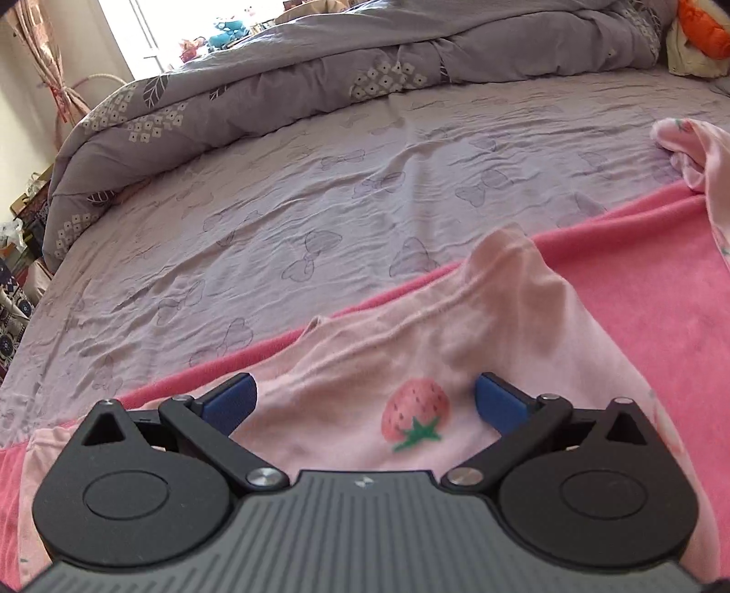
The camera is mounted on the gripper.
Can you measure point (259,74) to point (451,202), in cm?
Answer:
47.4
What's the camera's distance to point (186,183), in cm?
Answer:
51.0
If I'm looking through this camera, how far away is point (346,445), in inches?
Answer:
5.3
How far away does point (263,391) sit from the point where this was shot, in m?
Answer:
0.162
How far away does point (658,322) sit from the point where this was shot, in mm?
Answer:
138
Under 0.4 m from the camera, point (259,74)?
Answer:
no
